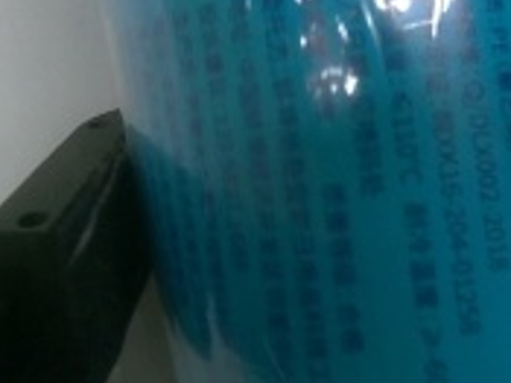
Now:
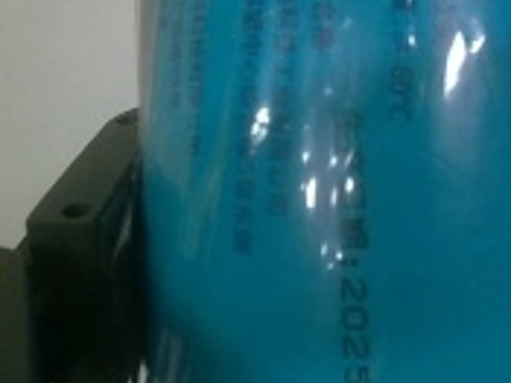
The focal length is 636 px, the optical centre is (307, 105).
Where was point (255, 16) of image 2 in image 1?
moved
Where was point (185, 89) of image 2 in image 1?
moved
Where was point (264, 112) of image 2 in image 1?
moved
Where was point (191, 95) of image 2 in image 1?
moved
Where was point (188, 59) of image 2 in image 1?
moved
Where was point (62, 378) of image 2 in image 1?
on the gripper
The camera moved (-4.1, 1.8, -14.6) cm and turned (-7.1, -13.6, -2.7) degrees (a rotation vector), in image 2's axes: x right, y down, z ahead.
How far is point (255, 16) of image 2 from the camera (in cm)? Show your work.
In image 1: it moved, so can't triangulate
Depth by eye ≈ 6.6 cm
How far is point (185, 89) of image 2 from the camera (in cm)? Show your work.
In image 1: it moved, so can't triangulate
Depth by eye ≈ 7.0 cm
